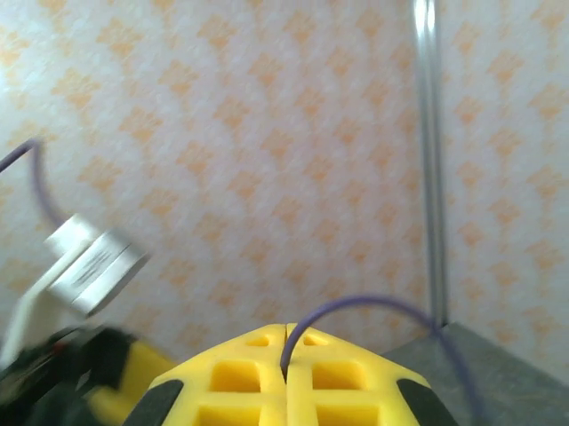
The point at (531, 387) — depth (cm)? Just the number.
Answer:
58.3
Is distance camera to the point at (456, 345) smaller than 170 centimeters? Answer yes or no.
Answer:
Yes
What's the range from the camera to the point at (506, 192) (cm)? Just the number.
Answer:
60.2
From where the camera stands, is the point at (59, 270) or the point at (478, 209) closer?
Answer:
point at (59, 270)
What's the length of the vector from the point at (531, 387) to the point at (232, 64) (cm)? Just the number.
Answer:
73.4
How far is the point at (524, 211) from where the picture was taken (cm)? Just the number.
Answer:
58.1
